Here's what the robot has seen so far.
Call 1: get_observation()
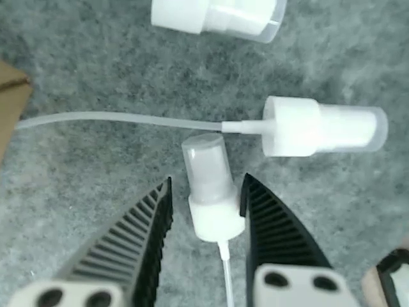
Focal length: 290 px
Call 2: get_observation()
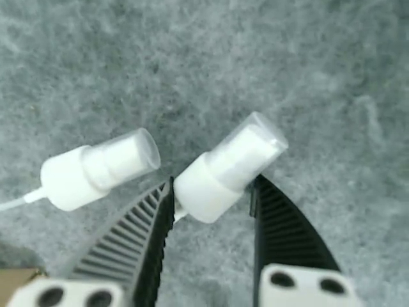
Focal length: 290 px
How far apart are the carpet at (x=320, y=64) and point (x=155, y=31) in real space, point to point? 6.9 cm
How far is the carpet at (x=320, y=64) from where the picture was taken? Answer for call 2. 12.0 cm
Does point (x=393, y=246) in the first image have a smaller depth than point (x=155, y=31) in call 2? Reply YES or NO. NO
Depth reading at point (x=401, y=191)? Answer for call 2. 13.7 cm
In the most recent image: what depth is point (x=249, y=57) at 12.1 cm
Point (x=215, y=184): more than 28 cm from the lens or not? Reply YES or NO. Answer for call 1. NO
